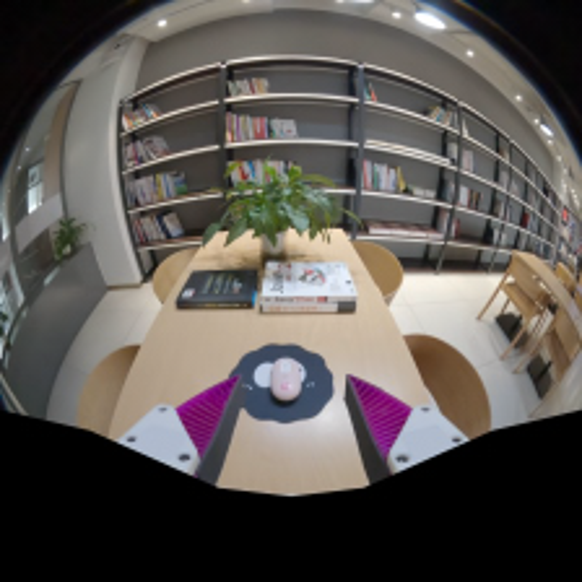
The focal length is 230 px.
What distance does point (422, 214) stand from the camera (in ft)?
7.134

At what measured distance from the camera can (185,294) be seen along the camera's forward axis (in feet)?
2.132

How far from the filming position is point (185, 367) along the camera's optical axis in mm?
468

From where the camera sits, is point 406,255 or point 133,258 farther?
point 406,255

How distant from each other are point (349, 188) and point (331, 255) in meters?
1.246

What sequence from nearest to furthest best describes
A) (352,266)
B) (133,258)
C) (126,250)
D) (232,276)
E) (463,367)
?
1. (463,367)
2. (232,276)
3. (352,266)
4. (126,250)
5. (133,258)

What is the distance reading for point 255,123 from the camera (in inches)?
59.55

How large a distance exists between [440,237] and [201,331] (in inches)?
95.17

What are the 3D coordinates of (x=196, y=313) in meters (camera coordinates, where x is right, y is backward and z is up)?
(-0.280, -0.626, -0.067)

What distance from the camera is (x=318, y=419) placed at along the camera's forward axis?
14.82 inches

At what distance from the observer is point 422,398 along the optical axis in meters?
0.387

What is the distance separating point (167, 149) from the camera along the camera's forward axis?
163.4 centimetres

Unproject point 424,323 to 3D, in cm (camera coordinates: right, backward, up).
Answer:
(110.5, -164.2, -27.5)

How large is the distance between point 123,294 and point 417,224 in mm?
3439

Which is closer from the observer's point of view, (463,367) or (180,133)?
(463,367)

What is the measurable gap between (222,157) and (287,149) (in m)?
0.614

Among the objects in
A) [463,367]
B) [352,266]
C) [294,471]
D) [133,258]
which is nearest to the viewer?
[294,471]

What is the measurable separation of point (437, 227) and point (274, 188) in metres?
2.262

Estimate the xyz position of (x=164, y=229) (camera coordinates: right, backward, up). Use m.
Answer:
(-1.291, -2.004, 0.616)

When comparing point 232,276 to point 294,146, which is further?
point 294,146

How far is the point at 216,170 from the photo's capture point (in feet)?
6.200

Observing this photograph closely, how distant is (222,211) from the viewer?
2.146 metres

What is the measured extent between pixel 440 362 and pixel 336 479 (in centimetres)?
45.9
